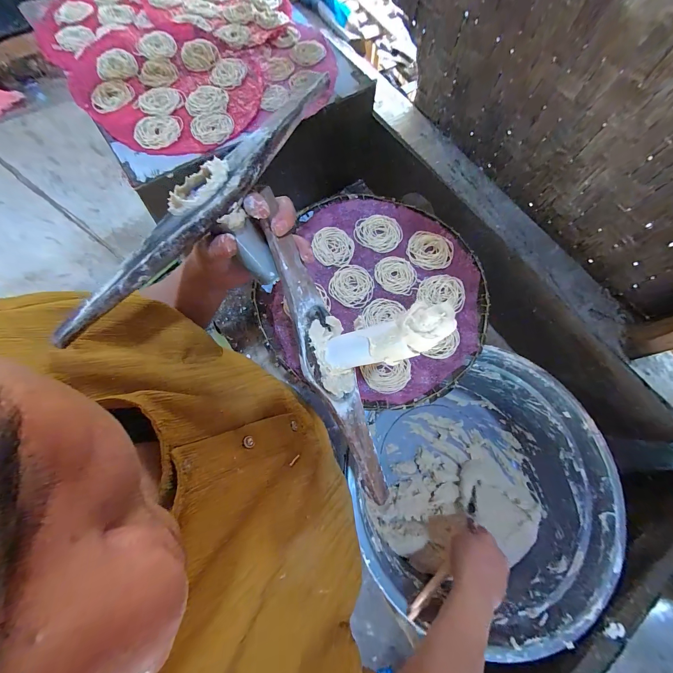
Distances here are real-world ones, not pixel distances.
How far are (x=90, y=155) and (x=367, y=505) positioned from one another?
1.335 m

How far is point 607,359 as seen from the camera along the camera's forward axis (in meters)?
0.568

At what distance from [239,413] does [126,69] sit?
742 mm

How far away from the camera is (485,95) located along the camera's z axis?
633mm

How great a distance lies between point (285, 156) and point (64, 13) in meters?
0.548

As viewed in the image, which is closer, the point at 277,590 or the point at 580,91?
the point at 277,590

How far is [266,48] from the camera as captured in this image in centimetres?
63.6

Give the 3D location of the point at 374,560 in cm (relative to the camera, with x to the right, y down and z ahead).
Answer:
(5.3, 30.7, 39.9)

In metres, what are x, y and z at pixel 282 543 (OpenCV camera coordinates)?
(-0.042, 0.160, 0.225)

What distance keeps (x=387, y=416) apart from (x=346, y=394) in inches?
14.52

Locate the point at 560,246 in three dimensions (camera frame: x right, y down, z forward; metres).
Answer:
(0.522, -0.209, 0.676)

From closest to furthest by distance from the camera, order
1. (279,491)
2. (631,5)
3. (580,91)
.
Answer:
(279,491) < (631,5) < (580,91)

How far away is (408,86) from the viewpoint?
85.5 cm

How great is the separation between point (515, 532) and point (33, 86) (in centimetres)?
164.5

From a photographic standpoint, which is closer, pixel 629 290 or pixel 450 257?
pixel 450 257

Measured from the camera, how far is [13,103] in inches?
32.73

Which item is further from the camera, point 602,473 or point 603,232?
point 603,232

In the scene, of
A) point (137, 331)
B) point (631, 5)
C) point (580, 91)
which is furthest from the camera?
point (580, 91)

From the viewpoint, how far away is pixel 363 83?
620 mm

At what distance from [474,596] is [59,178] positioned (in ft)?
5.084

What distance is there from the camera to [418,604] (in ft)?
1.210

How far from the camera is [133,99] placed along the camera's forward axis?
0.551m

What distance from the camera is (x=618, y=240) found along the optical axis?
1.909 feet
